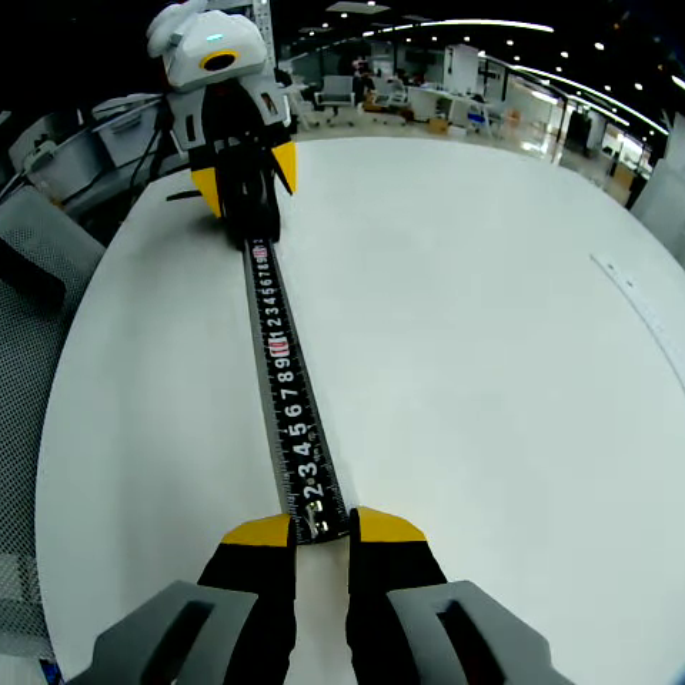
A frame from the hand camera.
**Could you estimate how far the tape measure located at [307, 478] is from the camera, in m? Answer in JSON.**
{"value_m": 0.125}

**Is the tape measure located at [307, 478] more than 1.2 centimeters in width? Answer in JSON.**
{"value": true}

